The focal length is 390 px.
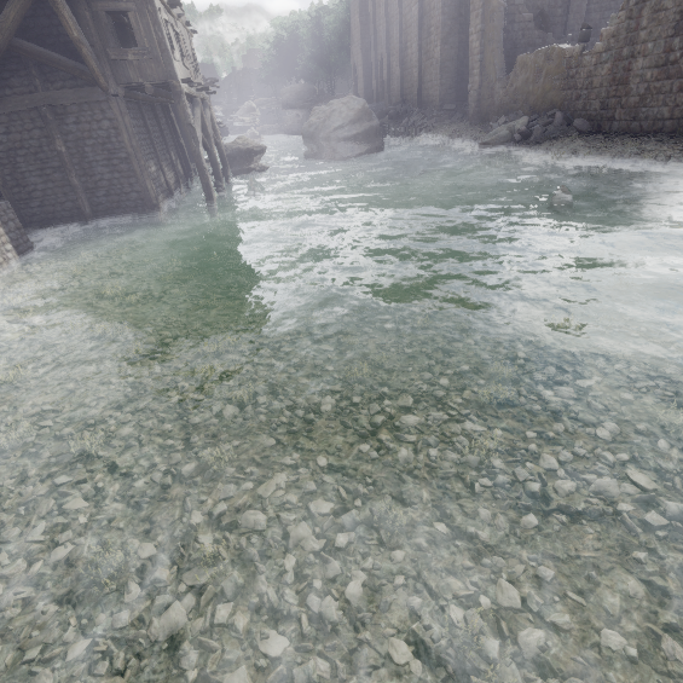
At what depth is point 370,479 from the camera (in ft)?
13.7

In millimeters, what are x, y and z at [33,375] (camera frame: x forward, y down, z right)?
(6455, 582, -5236)

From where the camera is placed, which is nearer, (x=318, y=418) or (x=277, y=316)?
(x=318, y=418)

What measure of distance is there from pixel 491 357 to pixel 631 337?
7.29ft

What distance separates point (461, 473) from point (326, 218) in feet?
40.4

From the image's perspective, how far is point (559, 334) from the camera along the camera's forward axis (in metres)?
6.43

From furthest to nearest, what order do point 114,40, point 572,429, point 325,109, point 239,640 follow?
1. point 325,109
2. point 114,40
3. point 572,429
4. point 239,640

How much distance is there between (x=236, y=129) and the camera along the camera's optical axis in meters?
60.0

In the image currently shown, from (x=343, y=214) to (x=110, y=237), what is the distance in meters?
8.59

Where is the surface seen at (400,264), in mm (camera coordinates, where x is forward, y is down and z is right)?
(9951, -1949, 1497)

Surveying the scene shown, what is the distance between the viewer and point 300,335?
7.17 metres

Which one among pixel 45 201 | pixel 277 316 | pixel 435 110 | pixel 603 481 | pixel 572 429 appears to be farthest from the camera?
pixel 435 110

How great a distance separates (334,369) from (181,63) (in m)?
17.2

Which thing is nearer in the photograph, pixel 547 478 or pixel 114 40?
pixel 547 478

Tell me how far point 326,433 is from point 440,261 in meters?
6.44

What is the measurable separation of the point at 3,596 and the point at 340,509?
123 inches

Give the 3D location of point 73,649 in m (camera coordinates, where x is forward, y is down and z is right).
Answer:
(2.92, 2.44, -2.12)

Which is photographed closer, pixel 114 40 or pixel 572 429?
pixel 572 429

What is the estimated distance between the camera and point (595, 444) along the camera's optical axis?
440cm

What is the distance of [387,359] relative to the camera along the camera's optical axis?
626cm

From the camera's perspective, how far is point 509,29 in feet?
81.3

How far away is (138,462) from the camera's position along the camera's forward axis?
4.64 metres

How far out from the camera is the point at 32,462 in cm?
472
